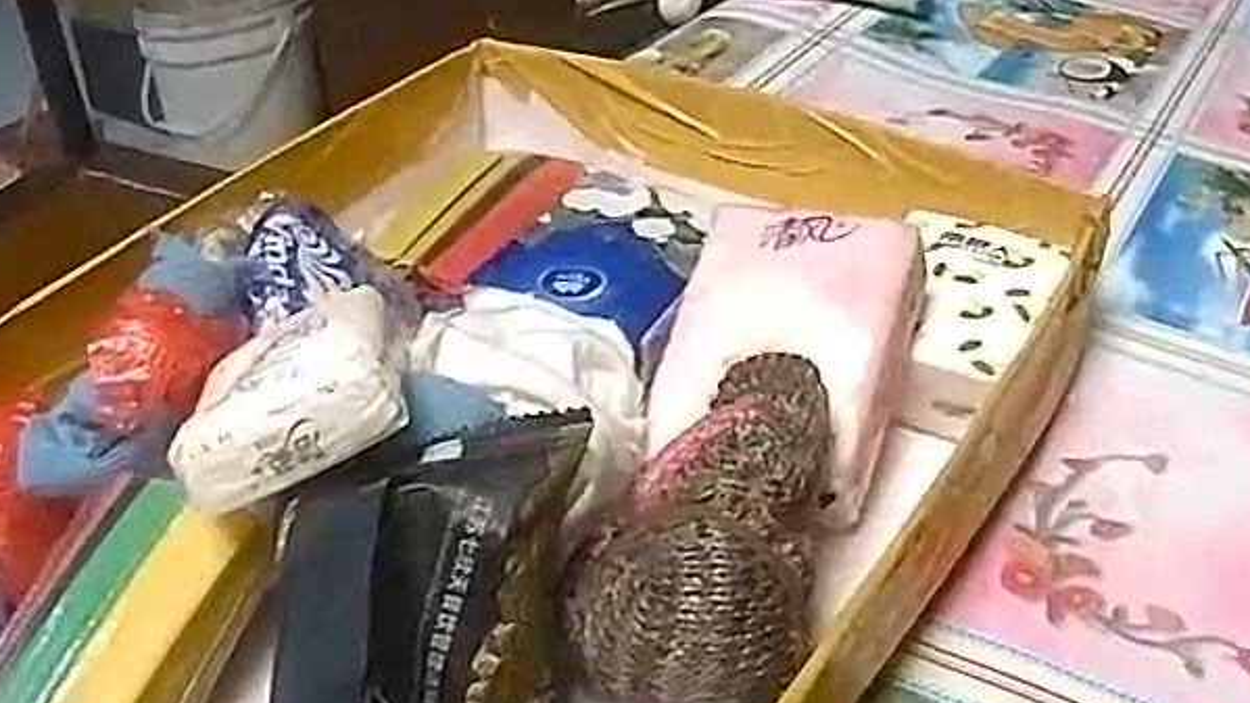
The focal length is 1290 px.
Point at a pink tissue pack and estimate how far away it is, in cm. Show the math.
Location: (810, 295)
Opposite edges: (678, 302), (905, 382)
Size in the image = √((905 - 678)² + (382 - 302)²) = 241 px
Real size ≈ 5.7 cm
Depth = focal length · real size / size in the image = 1290 · 5.7 / 241 = 30.5 cm
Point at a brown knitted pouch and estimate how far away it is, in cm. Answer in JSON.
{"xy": [702, 566], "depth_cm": 23.2}
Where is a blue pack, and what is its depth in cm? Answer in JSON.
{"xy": [579, 272], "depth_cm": 35.0}
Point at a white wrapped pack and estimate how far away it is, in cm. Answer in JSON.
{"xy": [284, 407], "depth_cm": 25.7}
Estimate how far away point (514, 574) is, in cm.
23.4
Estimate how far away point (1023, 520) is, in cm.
30.3
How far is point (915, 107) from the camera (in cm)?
49.5
